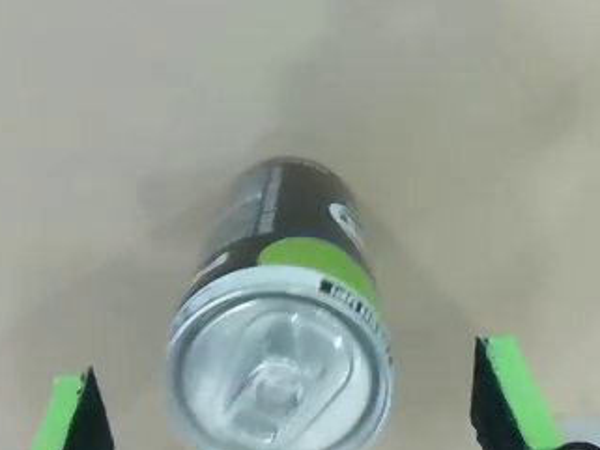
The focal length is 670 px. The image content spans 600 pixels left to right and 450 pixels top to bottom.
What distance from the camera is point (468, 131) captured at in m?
0.27

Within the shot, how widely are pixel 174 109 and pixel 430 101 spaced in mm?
105

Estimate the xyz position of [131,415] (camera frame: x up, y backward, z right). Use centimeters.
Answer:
(-9.3, -31.1, -8.0)

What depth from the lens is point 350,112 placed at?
0.27m

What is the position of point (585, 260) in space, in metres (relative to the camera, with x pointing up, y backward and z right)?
(-0.017, -0.288, 0.129)

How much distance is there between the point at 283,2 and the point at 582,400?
9.23 inches

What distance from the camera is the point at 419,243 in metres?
0.28

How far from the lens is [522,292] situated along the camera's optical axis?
0.29 metres

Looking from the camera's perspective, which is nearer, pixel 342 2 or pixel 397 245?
pixel 342 2

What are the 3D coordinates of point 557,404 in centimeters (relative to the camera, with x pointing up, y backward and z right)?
(-8.9, -30.9, 12.7)

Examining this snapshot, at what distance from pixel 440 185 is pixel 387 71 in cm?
5.3

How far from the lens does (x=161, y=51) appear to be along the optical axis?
10.33 inches

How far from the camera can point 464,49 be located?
26.2cm

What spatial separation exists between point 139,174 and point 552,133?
0.576 ft

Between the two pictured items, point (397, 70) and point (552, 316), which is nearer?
point (397, 70)

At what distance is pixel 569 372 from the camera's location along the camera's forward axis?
0.30 metres

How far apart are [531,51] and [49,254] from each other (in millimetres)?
226

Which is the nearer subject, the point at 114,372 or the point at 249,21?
the point at 249,21

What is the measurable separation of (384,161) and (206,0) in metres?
0.10

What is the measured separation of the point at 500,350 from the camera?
0.449 ft

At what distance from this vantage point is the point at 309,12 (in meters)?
0.26
